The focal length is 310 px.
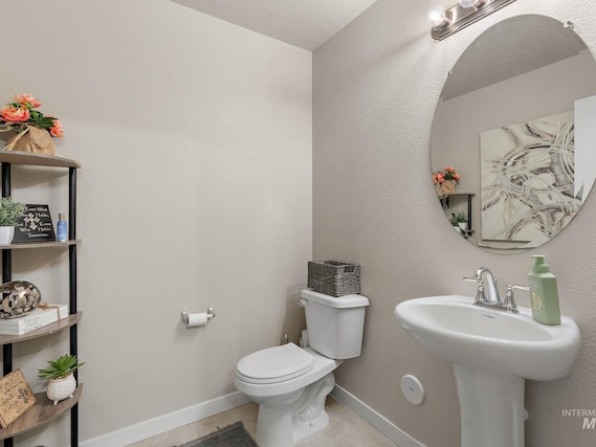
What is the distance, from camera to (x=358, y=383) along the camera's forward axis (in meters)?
2.02

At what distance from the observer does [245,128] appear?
213 cm

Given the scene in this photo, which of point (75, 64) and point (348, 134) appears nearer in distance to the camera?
point (75, 64)

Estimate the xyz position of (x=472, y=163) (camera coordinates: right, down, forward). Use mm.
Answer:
(808, -275, 1433)

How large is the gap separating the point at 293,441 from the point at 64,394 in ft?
3.82

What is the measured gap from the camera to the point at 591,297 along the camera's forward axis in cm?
105

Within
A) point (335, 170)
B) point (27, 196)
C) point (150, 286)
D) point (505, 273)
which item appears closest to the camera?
point (505, 273)

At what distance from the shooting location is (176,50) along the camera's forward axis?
6.25 ft

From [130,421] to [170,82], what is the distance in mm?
1970

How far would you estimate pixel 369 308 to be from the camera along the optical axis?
6.35 feet

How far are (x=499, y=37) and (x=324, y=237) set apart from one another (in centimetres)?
149

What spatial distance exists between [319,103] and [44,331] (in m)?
2.10

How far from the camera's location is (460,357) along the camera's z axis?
1.02 m

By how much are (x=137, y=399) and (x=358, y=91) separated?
227 cm

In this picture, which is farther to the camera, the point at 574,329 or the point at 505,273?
the point at 505,273

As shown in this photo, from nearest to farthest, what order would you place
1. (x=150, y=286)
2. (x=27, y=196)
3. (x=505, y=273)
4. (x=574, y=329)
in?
(x=574, y=329) → (x=505, y=273) → (x=27, y=196) → (x=150, y=286)

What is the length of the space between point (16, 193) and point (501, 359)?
6.97ft

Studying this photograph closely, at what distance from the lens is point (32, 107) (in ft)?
4.67

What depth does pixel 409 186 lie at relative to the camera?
1.69 m

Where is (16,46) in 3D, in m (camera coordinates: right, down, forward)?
(-1.35, -0.85, 1.53)

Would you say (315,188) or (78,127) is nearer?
(78,127)

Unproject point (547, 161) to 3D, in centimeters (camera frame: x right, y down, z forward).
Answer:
(95, -23, 117)

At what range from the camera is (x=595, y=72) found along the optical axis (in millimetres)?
1049
